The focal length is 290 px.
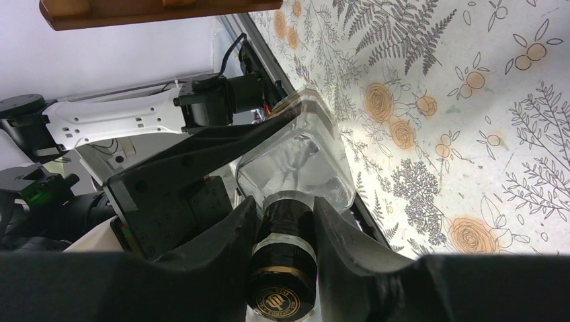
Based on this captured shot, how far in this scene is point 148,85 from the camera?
80.1 cm

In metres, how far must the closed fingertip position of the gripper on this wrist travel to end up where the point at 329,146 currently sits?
0.053

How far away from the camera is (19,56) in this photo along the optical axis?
603mm

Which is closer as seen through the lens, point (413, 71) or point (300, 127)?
point (300, 127)

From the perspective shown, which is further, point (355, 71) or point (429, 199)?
point (355, 71)

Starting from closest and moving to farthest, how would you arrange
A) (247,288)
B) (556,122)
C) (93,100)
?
(247,288) → (556,122) → (93,100)

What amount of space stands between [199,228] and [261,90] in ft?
1.150

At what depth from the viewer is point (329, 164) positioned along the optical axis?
6.98 inches

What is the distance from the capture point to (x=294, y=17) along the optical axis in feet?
1.239

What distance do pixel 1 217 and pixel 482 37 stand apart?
369 mm

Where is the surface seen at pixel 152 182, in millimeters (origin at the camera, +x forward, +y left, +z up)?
(173, 81, -11)

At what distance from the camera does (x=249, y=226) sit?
113 mm

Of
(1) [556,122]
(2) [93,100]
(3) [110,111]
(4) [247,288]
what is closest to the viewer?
(4) [247,288]

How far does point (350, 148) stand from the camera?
0.352 meters

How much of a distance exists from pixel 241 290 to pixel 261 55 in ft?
1.549

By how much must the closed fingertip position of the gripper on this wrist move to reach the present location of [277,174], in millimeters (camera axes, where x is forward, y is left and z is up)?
(34, 5, 12)

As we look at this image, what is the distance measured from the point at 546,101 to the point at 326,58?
8.76 inches

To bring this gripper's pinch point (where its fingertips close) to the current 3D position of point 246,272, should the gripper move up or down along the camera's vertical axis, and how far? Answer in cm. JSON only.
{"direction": "down", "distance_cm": 2.1}

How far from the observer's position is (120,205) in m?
0.169

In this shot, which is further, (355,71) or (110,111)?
(110,111)

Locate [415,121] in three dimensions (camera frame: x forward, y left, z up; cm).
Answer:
(25.4, -11.2, 3.8)

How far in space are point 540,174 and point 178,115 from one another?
1.430 feet

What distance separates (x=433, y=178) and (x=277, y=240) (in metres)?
0.195

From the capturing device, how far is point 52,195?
9.51 inches

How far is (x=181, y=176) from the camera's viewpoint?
0.593ft

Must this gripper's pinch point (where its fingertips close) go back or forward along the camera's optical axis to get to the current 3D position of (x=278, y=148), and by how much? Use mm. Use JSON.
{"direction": "forward", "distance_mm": 34}

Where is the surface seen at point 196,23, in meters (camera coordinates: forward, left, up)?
(0.712, 0.225, 0.347)
